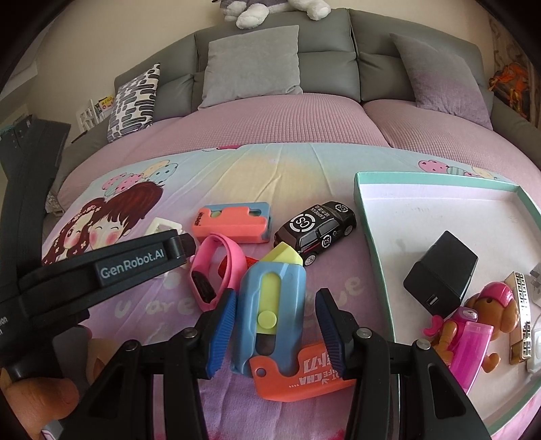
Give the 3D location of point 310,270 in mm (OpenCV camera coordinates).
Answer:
(27, 24, 153)

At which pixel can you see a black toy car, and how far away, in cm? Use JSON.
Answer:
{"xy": [316, 227], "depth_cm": 14.6}

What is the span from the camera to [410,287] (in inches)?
4.64

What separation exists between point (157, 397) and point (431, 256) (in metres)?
0.209

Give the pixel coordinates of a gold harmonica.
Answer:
[522, 322]

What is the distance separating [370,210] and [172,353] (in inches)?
7.33

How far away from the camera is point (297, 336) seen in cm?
10.1

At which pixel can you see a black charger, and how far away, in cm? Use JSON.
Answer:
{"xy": [440, 274], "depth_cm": 9.5}

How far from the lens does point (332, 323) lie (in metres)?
0.082

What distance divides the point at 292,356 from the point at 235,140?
390mm

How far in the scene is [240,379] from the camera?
108 mm

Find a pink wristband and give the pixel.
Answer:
[216,267]

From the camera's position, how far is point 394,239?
154 millimetres

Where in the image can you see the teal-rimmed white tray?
(372, 237)

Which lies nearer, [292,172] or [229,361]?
[229,361]

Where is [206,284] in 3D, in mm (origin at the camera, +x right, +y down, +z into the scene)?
(-51, 34, 149)

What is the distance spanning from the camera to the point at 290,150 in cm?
28.2

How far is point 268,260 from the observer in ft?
0.403

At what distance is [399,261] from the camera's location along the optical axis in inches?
5.50

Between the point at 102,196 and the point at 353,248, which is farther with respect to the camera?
the point at 102,196

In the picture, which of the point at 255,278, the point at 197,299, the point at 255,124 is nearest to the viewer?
the point at 255,278

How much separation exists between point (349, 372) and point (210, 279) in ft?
0.423
